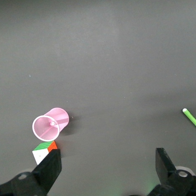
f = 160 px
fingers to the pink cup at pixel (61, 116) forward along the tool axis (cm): 40.3
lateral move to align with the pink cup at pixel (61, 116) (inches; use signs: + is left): +7.6
